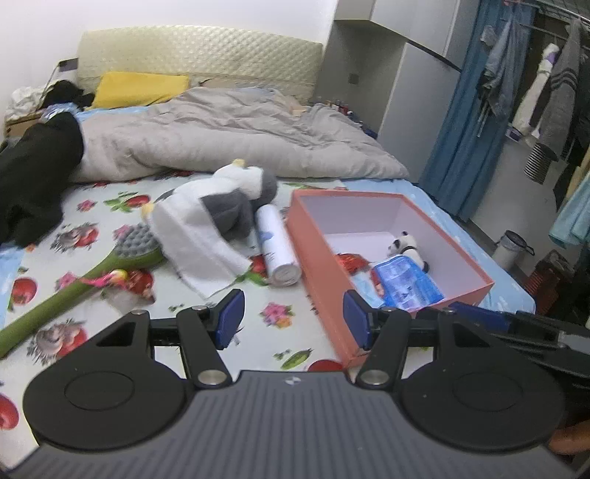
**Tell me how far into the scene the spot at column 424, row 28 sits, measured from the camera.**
From the viewpoint of this photo, the spot at column 424, row 28 is 149.1 centimeters away.

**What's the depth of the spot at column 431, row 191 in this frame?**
Relative to the camera, the spot at column 431, row 191 sits at a depth of 247.7 centimeters.

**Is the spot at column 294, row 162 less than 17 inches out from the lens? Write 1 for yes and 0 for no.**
0

